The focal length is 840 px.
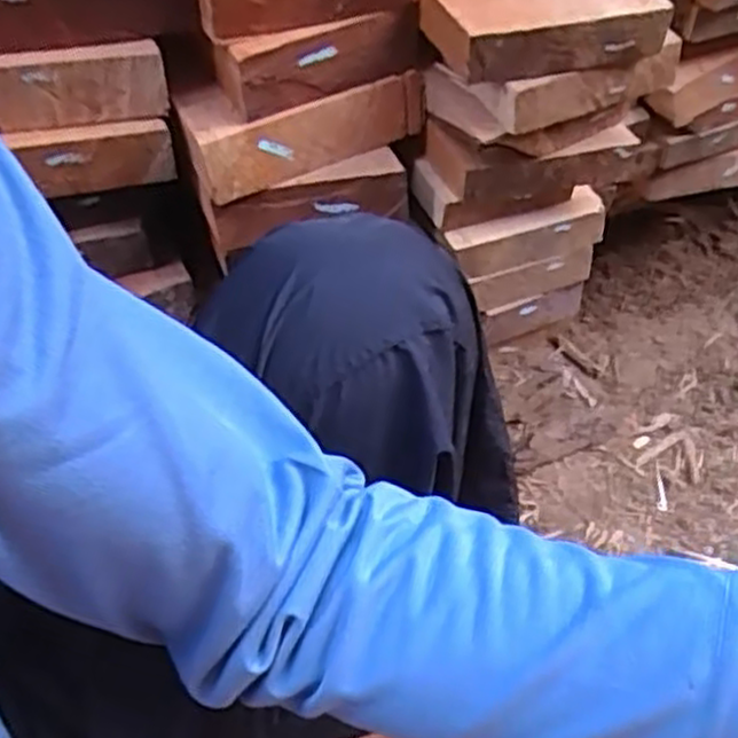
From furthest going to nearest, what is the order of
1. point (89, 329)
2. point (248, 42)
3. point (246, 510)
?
1. point (248, 42)
2. point (246, 510)
3. point (89, 329)

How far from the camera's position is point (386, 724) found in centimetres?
31.0

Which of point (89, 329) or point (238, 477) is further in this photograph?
point (238, 477)

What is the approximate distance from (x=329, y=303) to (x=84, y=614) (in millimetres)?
154

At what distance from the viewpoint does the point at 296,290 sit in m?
0.359

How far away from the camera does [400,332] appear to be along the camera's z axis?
0.354 meters

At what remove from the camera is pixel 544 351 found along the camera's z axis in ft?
3.060

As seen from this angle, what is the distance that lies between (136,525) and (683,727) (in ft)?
0.599

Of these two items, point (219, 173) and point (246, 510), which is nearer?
point (246, 510)

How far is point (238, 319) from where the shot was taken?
0.368 meters

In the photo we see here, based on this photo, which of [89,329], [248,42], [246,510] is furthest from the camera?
[248,42]

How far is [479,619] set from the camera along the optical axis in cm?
28.9

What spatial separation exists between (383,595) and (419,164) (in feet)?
1.148

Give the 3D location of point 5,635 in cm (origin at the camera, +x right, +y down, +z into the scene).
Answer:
(-15.5, 11.6, 37.6)

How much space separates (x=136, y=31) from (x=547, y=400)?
563 mm

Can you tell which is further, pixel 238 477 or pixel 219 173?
pixel 219 173

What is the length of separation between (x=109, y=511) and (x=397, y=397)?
13.4 centimetres

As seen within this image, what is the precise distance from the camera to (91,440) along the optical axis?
25.8 cm

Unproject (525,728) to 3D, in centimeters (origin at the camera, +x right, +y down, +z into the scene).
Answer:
(5.4, 12.2, 27.5)

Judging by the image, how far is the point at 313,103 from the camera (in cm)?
51.0

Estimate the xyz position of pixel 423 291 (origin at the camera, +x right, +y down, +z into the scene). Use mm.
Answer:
(25, -33, 364)

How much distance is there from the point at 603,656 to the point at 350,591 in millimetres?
95

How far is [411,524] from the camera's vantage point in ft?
1.060
